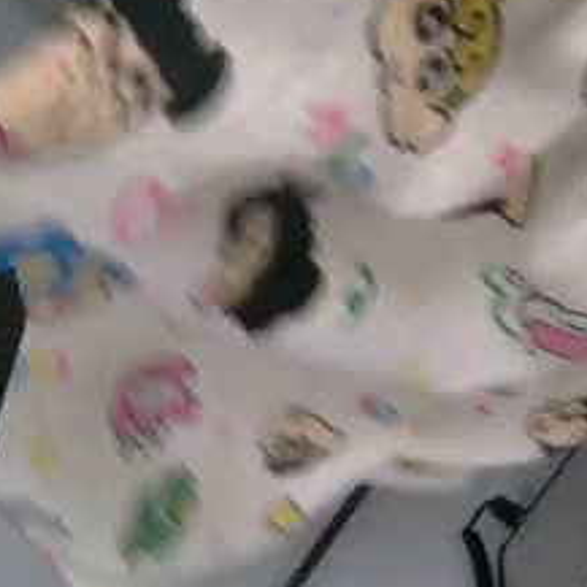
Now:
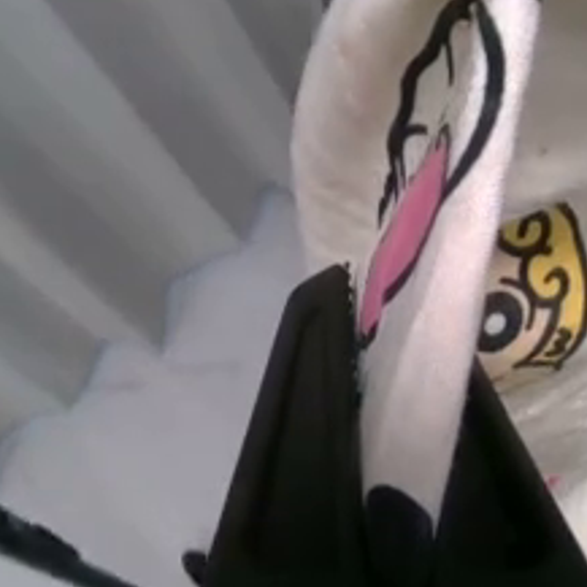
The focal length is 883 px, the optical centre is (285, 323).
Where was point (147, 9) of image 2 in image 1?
out of view
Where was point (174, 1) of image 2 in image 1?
out of view
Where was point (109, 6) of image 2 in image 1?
out of view
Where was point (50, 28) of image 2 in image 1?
out of view
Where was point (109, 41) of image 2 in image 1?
out of view
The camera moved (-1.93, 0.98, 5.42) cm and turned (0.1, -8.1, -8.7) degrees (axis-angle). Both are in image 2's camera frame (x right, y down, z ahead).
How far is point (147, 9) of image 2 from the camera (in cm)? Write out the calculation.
In image 1: out of view, so can't triangulate
Estimated depth ≈ 128.4 cm
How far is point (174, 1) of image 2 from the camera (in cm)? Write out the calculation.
In image 1: out of view, so can't triangulate
Estimated depth ≈ 128.0 cm
